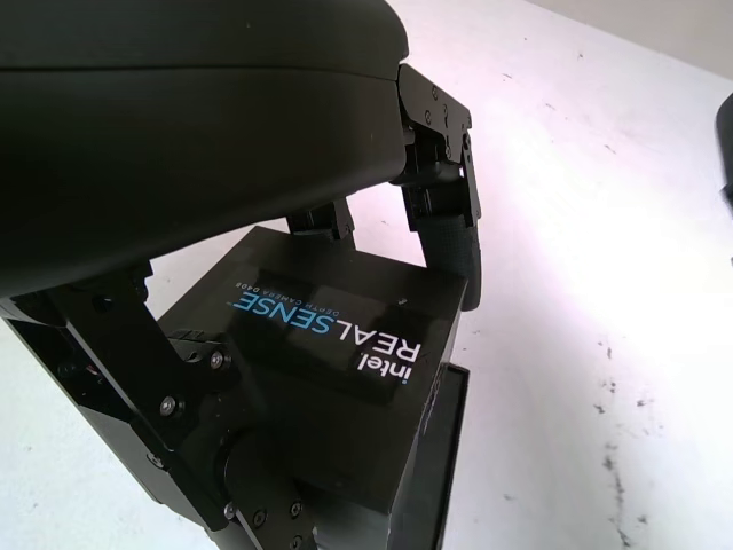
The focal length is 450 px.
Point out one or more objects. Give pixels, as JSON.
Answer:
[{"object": "lid", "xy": [331, 344]}]

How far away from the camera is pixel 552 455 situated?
23.5 centimetres

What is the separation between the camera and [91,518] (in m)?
0.17

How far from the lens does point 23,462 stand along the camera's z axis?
0.18 meters
